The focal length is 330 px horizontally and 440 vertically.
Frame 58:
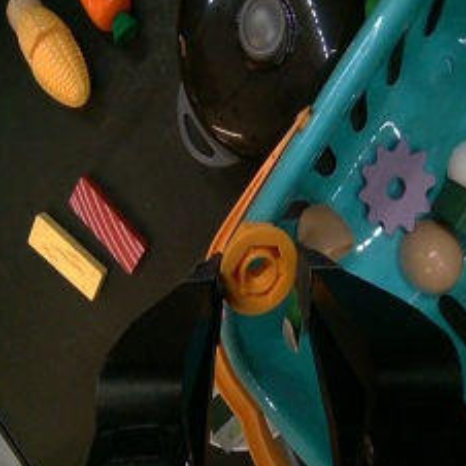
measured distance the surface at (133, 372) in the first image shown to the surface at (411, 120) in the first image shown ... 0.241 m.
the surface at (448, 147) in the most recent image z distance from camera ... 0.233 m.
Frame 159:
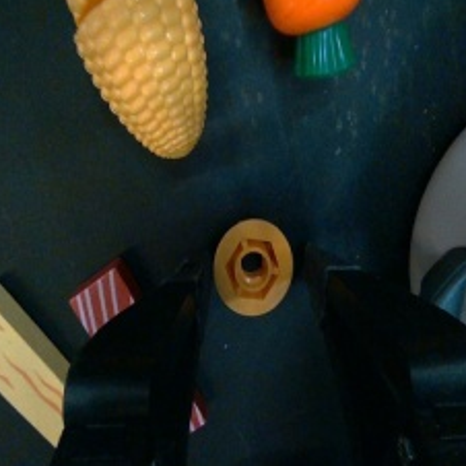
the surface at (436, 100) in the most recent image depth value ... 0.137 m.
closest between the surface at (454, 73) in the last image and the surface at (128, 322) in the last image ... The surface at (128, 322) in the last image.
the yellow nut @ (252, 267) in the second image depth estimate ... 0.149 m.
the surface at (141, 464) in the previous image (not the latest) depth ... 0.068 m.
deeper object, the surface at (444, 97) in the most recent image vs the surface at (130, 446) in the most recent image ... The surface at (444, 97) in the most recent image.
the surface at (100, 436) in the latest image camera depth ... 0.072 m.
